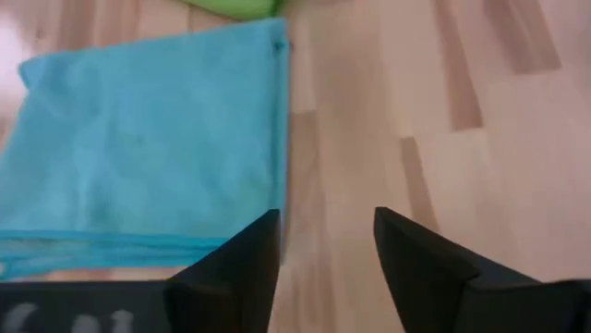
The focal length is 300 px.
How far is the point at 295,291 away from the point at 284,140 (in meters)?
0.084

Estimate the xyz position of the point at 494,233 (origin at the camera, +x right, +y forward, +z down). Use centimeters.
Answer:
(9.5, 14.3, 3.1)

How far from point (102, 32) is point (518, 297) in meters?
0.311

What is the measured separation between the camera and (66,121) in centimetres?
22.0

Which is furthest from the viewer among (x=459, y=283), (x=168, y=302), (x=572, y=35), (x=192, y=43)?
(x=192, y=43)

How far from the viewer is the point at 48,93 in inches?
8.95

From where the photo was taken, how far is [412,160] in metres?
0.161

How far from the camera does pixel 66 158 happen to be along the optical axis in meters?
0.211

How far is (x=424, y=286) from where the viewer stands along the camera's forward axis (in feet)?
0.233

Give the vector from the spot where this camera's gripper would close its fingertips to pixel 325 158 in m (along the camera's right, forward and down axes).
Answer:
(0.006, 0.063, -0.026)

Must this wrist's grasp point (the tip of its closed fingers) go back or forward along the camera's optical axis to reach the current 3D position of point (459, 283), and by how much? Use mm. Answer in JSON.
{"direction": "back", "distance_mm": 52}

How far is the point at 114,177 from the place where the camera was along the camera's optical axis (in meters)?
0.198

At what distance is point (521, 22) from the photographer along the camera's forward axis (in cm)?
17.0

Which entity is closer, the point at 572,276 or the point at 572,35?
the point at 572,276

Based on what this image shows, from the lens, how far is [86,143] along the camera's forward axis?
0.692 feet

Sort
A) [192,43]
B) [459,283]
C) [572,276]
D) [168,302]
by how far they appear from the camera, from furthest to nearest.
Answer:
[192,43], [572,276], [459,283], [168,302]

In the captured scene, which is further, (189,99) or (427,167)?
(189,99)

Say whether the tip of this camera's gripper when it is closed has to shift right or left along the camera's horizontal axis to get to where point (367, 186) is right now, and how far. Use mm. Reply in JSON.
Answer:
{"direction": "right", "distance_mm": 27}

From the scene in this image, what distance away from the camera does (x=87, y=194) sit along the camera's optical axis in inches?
7.80

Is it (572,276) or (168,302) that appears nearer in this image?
(168,302)

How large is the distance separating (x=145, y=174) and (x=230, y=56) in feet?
0.319

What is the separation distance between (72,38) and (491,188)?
33.2 cm

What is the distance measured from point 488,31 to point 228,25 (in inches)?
6.68

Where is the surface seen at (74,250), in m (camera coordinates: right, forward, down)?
(-0.142, 0.188, 0.051)

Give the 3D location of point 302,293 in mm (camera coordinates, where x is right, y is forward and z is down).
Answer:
(2, 154, 64)

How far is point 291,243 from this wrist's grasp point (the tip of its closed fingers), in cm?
5.9

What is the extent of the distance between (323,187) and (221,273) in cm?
11.2
